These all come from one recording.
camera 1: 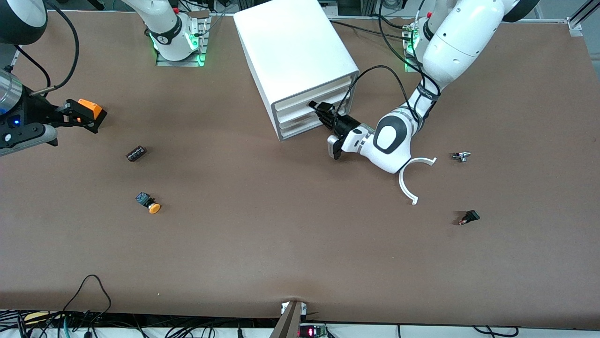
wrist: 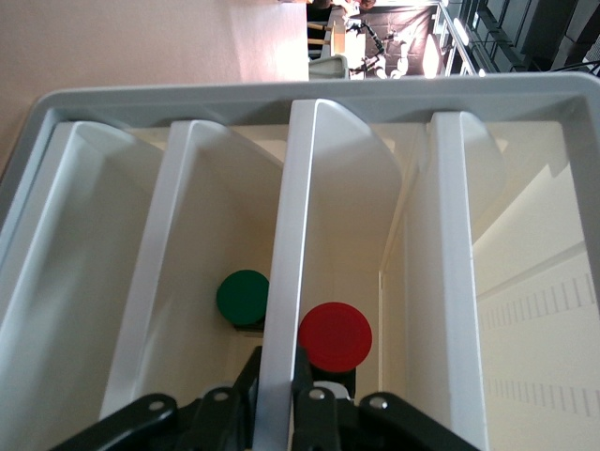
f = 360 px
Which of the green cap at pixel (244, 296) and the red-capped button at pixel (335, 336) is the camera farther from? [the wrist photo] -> The green cap.
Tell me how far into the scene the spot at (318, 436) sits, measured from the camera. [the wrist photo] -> 0.090 meters.
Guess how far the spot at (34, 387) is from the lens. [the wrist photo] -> 0.179 meters.
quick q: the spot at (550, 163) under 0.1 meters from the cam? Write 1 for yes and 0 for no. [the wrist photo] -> 0
